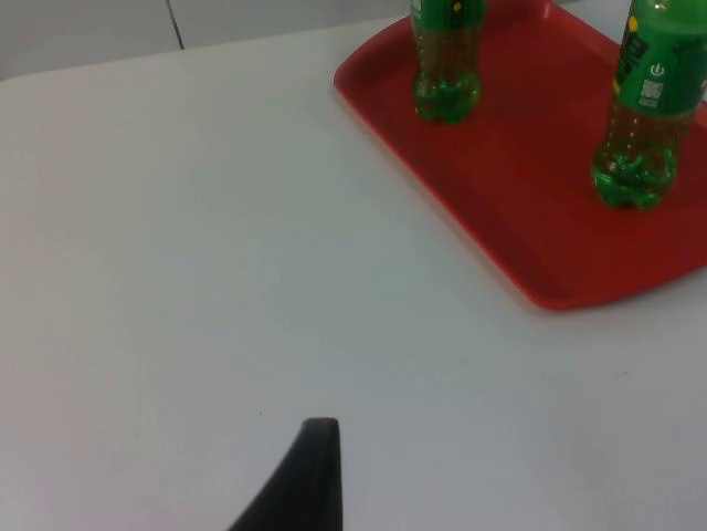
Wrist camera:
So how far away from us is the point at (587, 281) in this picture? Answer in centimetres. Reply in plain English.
Relative to the camera, the point at (587, 281) sits at a depth of 49.2 cm.
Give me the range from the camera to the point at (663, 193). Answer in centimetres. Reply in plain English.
Along the camera's viewing axis, the point at (663, 193) is 52.7 cm out.
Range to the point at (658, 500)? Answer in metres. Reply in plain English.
The range from the camera to the point at (658, 500) is 0.393 m.
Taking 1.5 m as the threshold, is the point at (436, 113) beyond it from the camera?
No.
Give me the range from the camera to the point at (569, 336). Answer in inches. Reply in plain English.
From where the picture was taken, the point at (569, 336) is about 18.3 in away.
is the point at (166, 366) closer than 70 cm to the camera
Yes.
